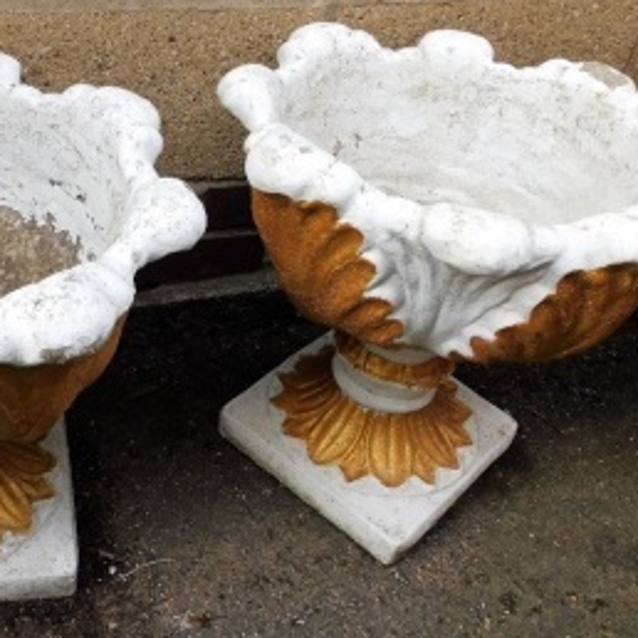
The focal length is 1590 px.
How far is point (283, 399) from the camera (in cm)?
163.8
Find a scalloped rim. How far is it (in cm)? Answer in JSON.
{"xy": [480, 231], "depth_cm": 125.0}
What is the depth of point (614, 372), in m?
1.82
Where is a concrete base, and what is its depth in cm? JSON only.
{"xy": [362, 495], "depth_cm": 155.8}
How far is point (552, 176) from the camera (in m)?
1.56
